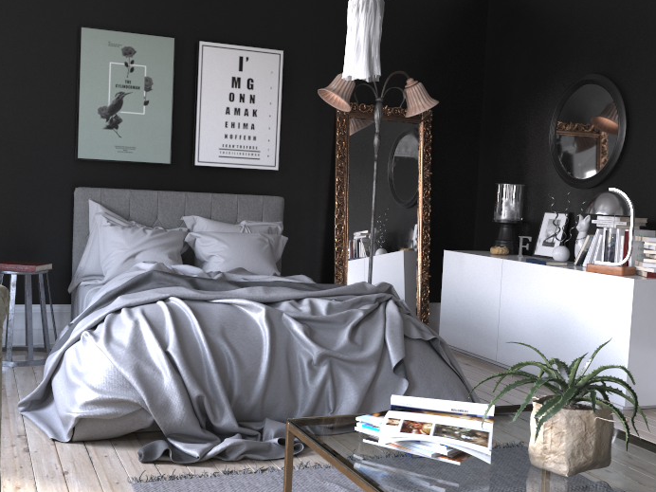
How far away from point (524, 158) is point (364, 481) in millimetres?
5816

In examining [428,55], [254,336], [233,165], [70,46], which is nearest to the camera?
[254,336]

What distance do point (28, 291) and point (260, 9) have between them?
3.15 m

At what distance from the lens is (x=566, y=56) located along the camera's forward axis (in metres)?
7.15

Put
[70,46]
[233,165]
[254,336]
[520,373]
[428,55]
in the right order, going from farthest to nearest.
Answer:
1. [428,55]
2. [233,165]
3. [70,46]
4. [254,336]
5. [520,373]

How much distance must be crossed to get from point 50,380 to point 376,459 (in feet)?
9.85

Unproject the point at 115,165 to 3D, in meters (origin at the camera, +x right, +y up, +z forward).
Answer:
(-1.77, 0.67, 6.99)

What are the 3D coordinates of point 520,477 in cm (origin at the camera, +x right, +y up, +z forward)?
(54, -65, 235)

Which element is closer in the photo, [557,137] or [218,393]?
[218,393]

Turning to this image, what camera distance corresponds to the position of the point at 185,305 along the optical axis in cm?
469

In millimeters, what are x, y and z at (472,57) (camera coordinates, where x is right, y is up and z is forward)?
(1410, 1841, 8235)

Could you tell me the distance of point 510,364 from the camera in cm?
667

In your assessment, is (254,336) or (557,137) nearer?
(254,336)

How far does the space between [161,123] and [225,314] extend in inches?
111

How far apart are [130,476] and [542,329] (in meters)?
3.55

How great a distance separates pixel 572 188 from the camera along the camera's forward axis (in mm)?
7039

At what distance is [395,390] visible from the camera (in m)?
4.84

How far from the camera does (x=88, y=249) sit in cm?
666

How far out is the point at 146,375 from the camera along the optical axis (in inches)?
170

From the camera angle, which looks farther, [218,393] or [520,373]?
[218,393]

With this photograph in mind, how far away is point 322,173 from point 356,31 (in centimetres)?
397

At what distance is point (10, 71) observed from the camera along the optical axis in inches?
261

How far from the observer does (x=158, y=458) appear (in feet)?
13.3
